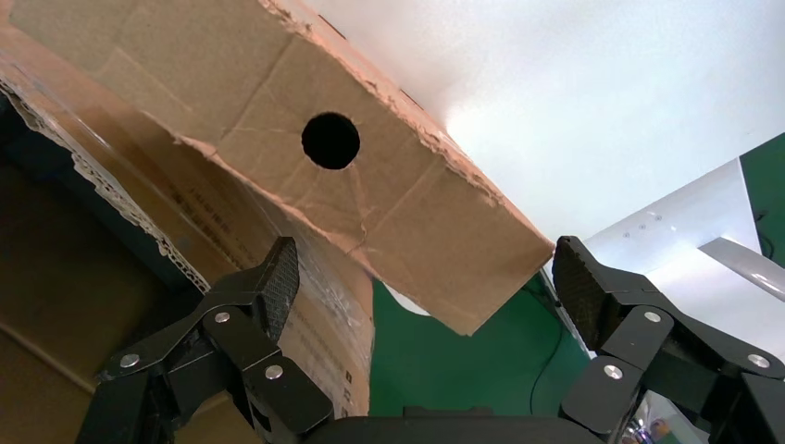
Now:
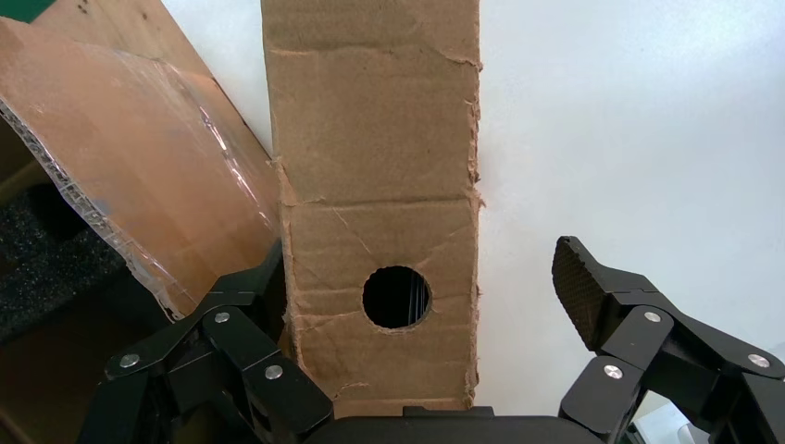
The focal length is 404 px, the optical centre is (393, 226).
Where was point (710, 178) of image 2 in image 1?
[614, 28]
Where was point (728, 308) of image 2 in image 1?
[621, 165]
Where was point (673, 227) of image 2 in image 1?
[576, 81]
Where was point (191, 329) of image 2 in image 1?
on the gripper
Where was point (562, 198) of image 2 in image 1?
[468, 46]
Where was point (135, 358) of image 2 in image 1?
on the gripper
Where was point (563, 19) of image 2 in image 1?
out of view
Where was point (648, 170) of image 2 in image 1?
[554, 18]
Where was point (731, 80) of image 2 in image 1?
out of view
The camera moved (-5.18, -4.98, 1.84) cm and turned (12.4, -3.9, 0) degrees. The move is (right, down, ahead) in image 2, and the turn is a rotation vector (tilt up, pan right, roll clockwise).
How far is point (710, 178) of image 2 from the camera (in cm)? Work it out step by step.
Match in image 1: (614, 28)
Lens distortion: small
With the camera's turn undone = (614, 28) rotated by (-12.4, 3.9, 0) degrees = (632, 122)
Shift in x = 632 - 710 = -78 px
Pixels from centre = 632 - 393 = 239 px
Depth = (focal length × move right - pixels from centre × move ahead) / shift = (404 × (-5.18) - 239 × 1.84) / (-78) = (-2092.72 - 439.76) / (-78) = -2532.48 / (-78) = 32.5 cm
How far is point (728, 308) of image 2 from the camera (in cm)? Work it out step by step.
Match in image 1: (621, 165)
Lens distortion: small
With the camera's turn undone = (621, 165) rotated by (-12.4, 3.9, 0) degrees = (656, 252)
Shift in x = 656 - 728 = -72 px
Pixels from centre = 656 - 393 = 263 px
Depth = (focal length × move right - pixels from centre × move ahead) / shift = (404 × (-5.18) - 263 × 1.84) / (-72) = (-2092.72 - 483.92) / (-72) = -2576.64 / (-72) = 35.8 cm
